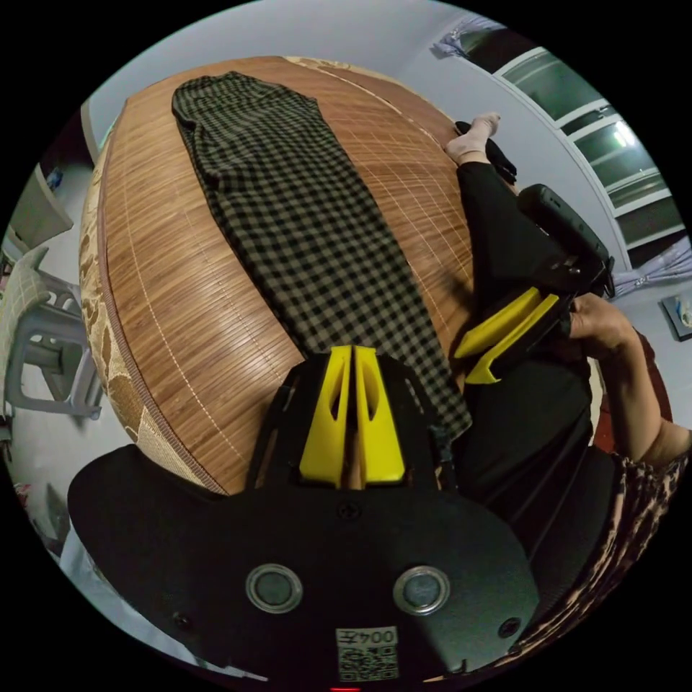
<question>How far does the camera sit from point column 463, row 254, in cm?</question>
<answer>31.0 cm.</answer>
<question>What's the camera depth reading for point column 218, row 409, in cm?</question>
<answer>14.7 cm.</answer>
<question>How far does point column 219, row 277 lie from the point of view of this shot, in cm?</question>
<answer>15.9 cm.</answer>
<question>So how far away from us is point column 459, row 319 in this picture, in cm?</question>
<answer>27.8 cm.</answer>
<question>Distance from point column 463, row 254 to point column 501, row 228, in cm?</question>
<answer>9.9 cm.</answer>
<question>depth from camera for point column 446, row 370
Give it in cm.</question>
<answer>23.8 cm.</answer>
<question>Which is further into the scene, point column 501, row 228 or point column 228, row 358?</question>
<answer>Point column 501, row 228.</answer>
